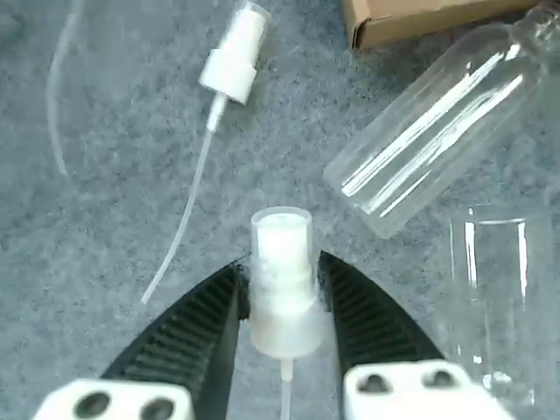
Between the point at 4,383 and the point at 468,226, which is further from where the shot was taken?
The point at 4,383.
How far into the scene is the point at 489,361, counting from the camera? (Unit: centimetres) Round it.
20 centimetres.
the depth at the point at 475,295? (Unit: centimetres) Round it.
20 centimetres.
